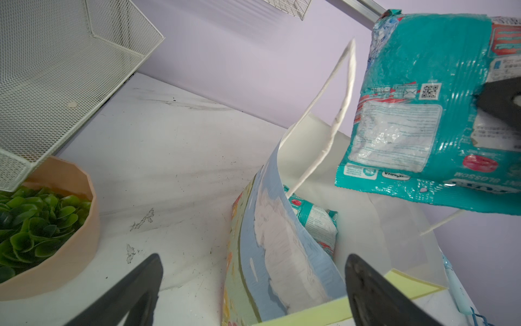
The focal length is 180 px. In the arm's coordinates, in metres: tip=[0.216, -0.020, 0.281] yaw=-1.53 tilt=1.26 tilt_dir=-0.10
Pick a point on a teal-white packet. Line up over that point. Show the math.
Teal-white packet: pixel (423, 112)
Going straight down, the gripper lands at: (185, 319)
Error right in the picture ≈ 0.126 m
Error up in the picture ≈ 0.106 m
Picture right, in the arm's axes = (cos(yaw), sin(yaw)) = (cos(-1.53), sin(-1.53)) = (0.041, -0.999)
Picture up, in the arm's axes = (-sin(yaw), cos(yaw)) = (0.999, 0.041)
Move = error right × picture right + error up × picture up = 0.126 × (0.041, -0.999) + 0.106 × (0.999, 0.041) = (0.111, -0.122) m
Goal = tip + move = (0.216, -0.020) + (0.111, -0.122) = (0.327, -0.142) m
Length of the move = √(0.111² + (-0.122)²) = 0.165 m
Lined up before moving (within 0.02 m)? 0.165 ≥ 0.02, so no
